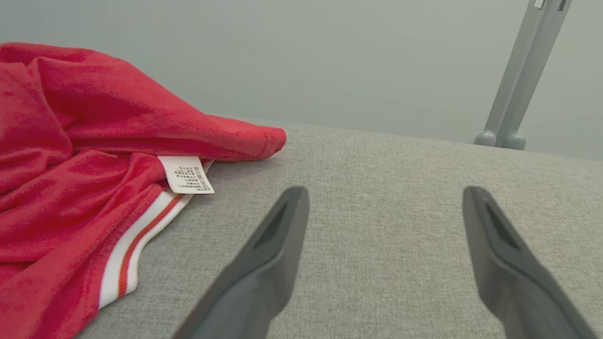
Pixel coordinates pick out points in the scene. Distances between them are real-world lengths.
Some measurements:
Calculate the distance from the spot at pixel x=349, y=50 to the spot at pixel x=460, y=68.
Just about 7.6 in.

Is distance camera to the spot at pixel x=256, y=83 smaller than 14 in? Reply YES or NO.
NO

depth check: the spot at pixel x=243, y=83 vs the spot at pixel x=326, y=231, which is farther
I think the spot at pixel x=243, y=83.

How far into the scene is the spot at pixel x=460, y=68, counting from the camera?
Maybe 24.7 in.

